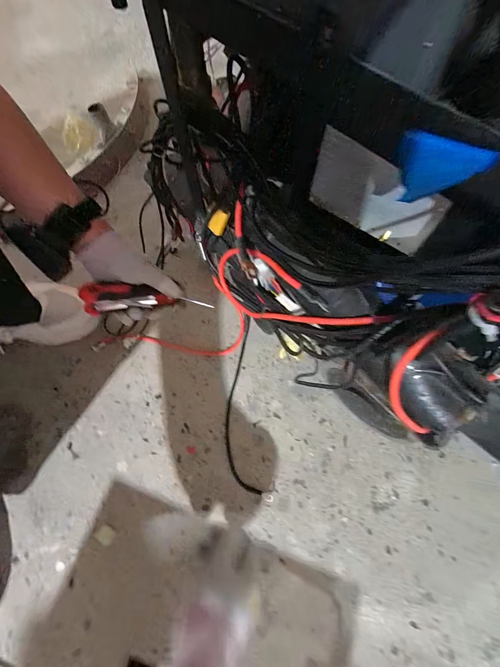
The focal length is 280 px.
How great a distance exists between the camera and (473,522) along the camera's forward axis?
386 millimetres

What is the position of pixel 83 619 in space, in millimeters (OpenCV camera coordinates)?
(-214, 369, 362)

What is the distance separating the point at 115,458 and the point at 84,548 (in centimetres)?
11.5

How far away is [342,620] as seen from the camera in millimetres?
353

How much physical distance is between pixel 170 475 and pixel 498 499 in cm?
46.8

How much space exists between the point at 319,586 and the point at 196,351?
370mm

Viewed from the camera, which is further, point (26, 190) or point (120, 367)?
point (120, 367)

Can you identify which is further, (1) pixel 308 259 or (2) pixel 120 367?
(2) pixel 120 367

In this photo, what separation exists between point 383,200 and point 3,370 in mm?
612

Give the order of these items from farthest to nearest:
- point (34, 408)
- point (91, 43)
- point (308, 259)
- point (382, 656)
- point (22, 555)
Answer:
point (91, 43) → point (34, 408) → point (22, 555) → point (382, 656) → point (308, 259)

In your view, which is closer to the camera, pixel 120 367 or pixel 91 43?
pixel 120 367

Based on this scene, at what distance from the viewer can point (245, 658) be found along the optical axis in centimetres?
34.0

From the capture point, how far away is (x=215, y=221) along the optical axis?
32.2 cm

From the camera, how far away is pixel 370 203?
214mm

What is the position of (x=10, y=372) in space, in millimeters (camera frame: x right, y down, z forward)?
(-412, 67, 483)

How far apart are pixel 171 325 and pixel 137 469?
23.5 centimetres

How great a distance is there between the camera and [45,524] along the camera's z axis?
0.40 meters

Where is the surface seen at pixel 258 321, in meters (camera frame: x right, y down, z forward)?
(0.013, -0.019, 0.435)

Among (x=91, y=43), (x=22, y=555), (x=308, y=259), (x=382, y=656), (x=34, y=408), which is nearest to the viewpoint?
(x=308, y=259)

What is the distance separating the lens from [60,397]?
0.46 metres

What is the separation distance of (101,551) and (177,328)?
33.7 cm

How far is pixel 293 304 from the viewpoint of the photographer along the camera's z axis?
0.29m

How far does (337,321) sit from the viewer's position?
0.820ft
